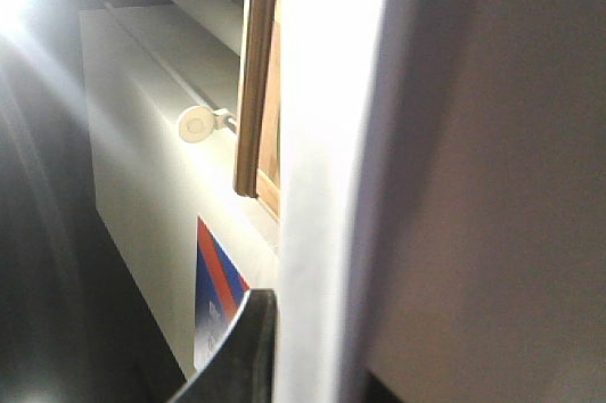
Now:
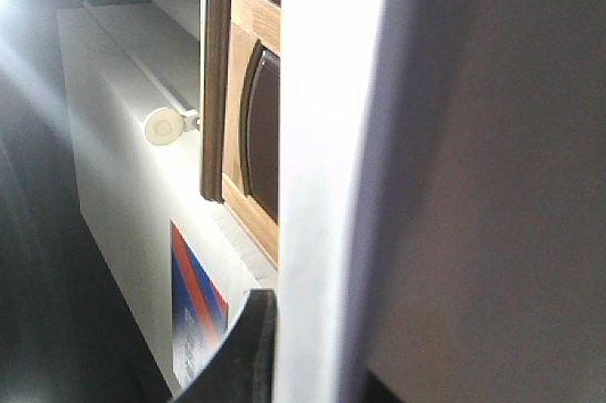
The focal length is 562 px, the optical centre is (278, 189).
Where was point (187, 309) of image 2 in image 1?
[212, 302]
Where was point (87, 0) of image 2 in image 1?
[108, 1]
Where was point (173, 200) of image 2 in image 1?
[202, 196]
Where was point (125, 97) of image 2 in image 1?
[152, 95]
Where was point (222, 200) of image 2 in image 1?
[256, 196]
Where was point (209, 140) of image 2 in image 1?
[245, 137]
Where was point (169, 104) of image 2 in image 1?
[197, 103]
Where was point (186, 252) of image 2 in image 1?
[213, 246]
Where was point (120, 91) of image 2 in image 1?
[146, 90]
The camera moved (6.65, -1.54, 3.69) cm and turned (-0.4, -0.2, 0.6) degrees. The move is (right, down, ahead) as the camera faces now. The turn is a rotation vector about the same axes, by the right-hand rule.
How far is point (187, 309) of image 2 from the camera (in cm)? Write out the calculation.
In image 1: (212, 302)
Lens distortion: small
With the camera's turn undone = (212, 302) rotated by (0.4, 0.2, -0.6) degrees = (215, 299)
Shift in x = 215 − 187 = 28 px
Pixels from centre = 215 − 278 = -63 px
Depth = (focal length × move right − pixels from centre × move ahead) / shift = (562 × 6.65 − (-63) × 3.69) / 28 = (3737.3 − (-232.47)) / 28 = 3969.77 / 28 = 141.8 cm
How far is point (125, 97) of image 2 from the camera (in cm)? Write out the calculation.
In image 1: (152, 95)
Lens distortion: small
With the camera's turn undone = (152, 95) rotated by (0.4, 0.2, -0.6) degrees = (153, 92)
Shift in x = 153 − 125 = 28 px
Pixels from centre = 153 − 278 = -125 px
Depth = (focal length × move right − pixels from centre × move ahead) / shift = (562 × 6.65 − (-125) × 3.69) / 28 = (3737.3 − (-461.25)) / 28 = 4198.55 / 28 = 149.9 cm
